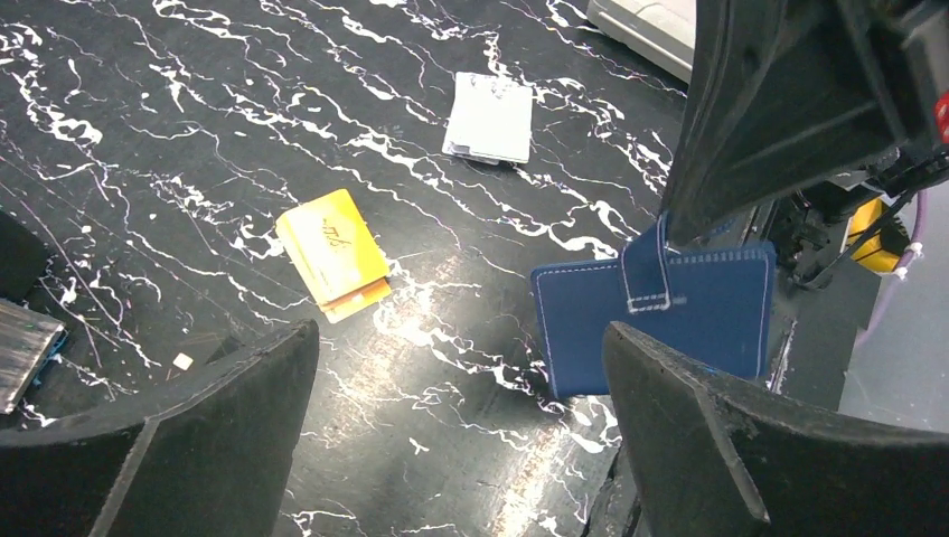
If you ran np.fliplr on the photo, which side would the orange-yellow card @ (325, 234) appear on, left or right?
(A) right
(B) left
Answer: A
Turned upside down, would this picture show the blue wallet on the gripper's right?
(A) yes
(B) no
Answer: B
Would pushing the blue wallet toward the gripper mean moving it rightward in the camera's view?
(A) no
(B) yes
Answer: A
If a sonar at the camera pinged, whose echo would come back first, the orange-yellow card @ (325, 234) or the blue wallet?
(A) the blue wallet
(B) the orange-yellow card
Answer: A
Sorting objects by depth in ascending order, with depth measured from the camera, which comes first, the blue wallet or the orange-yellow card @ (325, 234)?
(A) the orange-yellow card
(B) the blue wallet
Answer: B
